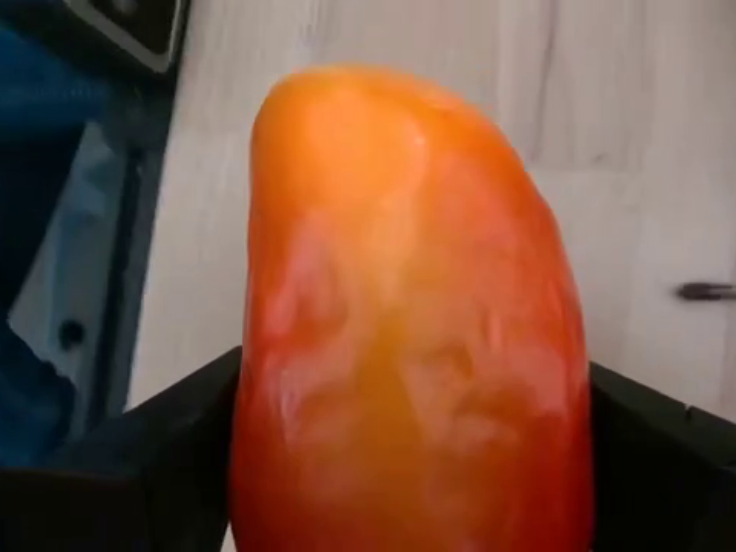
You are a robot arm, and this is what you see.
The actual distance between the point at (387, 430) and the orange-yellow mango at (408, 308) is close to 1.7 centimeters.
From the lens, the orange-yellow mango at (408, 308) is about 7.1 centimeters away.
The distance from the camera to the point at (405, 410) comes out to 6.8 centimeters.
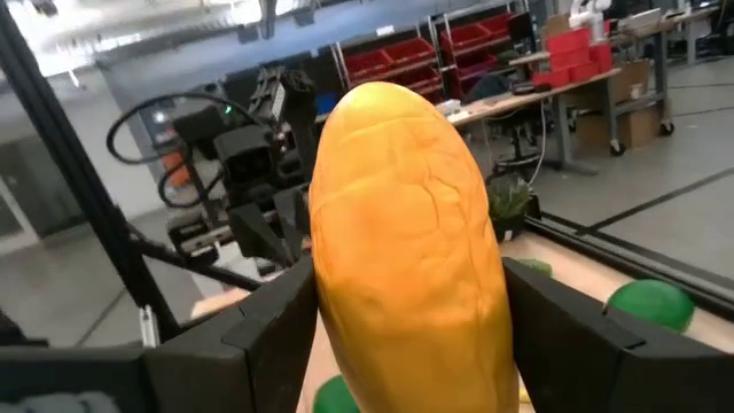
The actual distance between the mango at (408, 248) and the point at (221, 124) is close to 35.5 centimeters.
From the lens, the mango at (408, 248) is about 8.4 centimeters away.
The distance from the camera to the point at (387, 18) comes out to 453.6 centimeters.
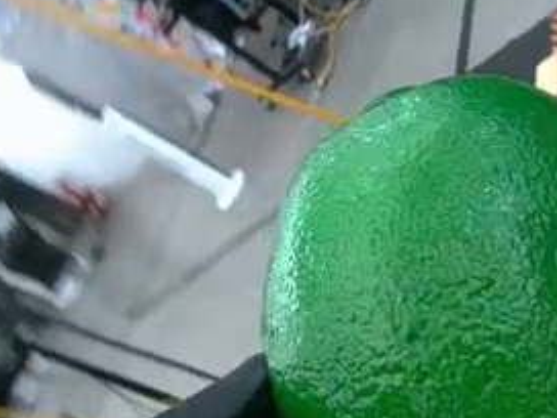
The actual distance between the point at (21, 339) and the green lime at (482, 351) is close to 292.5 centimeters.
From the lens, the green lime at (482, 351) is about 7.6 centimeters away.
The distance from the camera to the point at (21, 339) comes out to 278.1 centimeters.
